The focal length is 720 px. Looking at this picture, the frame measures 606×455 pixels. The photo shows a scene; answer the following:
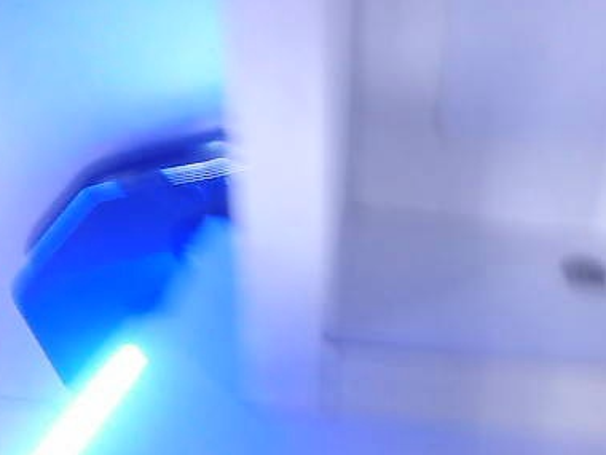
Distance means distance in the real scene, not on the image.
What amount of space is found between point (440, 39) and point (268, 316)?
84 millimetres

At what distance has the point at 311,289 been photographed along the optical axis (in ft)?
0.485

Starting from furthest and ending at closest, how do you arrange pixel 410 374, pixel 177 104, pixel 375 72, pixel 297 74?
pixel 177 104, pixel 375 72, pixel 410 374, pixel 297 74

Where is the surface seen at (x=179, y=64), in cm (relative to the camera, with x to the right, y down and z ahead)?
(-10.0, -13.3, 61.8)

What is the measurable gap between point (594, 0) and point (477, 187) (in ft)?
0.185

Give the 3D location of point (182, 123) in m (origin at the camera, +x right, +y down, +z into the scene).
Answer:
(-0.101, -0.088, 0.641)

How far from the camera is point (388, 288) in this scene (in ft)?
0.591

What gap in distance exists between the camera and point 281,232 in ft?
0.466

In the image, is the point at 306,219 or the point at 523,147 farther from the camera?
the point at 523,147

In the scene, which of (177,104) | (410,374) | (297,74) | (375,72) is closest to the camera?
(297,74)

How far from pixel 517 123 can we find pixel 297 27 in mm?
87

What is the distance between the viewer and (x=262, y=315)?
152 mm

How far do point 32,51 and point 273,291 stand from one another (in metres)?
0.549

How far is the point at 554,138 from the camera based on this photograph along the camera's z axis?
0.189 metres

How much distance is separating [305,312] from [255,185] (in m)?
0.030

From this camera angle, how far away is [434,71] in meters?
0.187

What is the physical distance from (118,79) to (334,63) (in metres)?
0.534

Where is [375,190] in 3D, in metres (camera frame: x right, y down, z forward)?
(0.021, -0.010, 0.205)

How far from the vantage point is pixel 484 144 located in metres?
0.193

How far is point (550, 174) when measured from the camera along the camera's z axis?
0.637 ft

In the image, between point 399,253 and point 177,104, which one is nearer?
point 399,253

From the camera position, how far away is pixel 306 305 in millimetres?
150

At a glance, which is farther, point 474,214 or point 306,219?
point 474,214
